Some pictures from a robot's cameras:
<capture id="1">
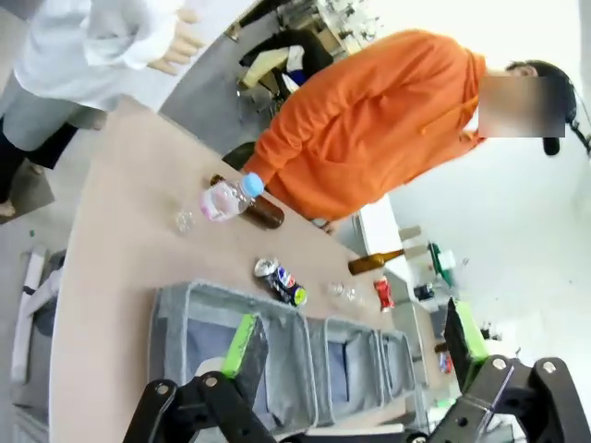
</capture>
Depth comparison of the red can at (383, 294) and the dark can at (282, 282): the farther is the red can.
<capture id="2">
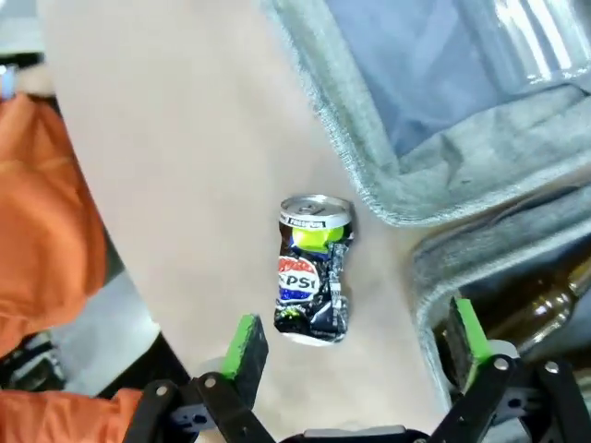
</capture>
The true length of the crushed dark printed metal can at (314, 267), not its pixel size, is 12.7 centimeters.
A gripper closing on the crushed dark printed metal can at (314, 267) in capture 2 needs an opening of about 5.2 centimeters.
